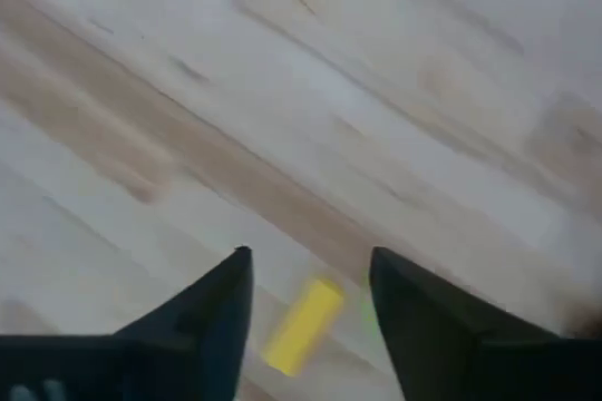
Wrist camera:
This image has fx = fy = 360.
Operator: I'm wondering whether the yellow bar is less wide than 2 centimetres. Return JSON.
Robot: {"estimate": false}
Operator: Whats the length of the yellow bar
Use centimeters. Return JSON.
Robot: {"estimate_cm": 7.6}
